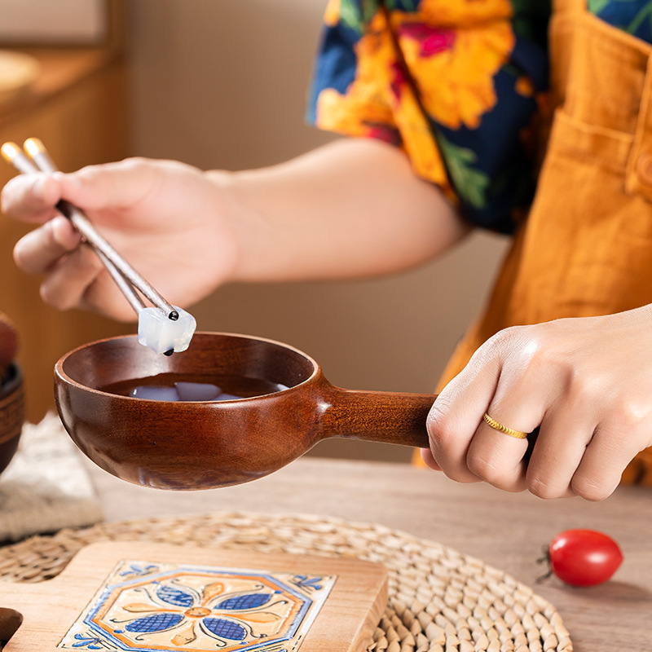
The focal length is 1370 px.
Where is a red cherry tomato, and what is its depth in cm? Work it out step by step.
Position in the image: (583, 557)
Edges: (548, 554), (622, 559)
Apparent span = √((622 - 548)² + (559 - 554)²) = 74 px
Physical span ≈ 3.8 cm
Distance from the camera = focal length · physical span / apparent span = 1370 · 3.8 / 74 = 70.4 cm
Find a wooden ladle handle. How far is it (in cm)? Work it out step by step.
Position in the image: (378, 416)
Edges: (323, 412), (425, 420)
Apparent span = √((425 - 323)² + (420 - 412)²) = 102 px
Physical span ≈ 4.6 cm
Distance from the camera = focal length · physical span / apparent span = 1370 · 4.6 / 102 = 61.8 cm
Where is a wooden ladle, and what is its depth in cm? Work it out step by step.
Position in the image: (218, 424)
Edges: (58, 407), (426, 414)
Apparent span = √((426 - 58)² + (414 - 407)²) = 368 px
Physical span ≈ 16.5 cm
Distance from the camera = focal length · physical span / apparent span = 1370 · 16.5 / 368 = 61.4 cm
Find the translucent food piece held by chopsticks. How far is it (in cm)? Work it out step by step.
Position in the image: (165, 330)
Edges: (138, 327), (194, 332)
Apparent span = √((194 - 138)² + (332 - 327)²) = 56 px
Physical span ≈ 2.5 cm
Distance from the camera = focal length · physical span / apparent span = 1370 · 2.5 / 56 = 61.2 cm
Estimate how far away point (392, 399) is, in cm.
62.1
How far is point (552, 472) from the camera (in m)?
0.584
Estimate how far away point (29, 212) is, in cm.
79.5
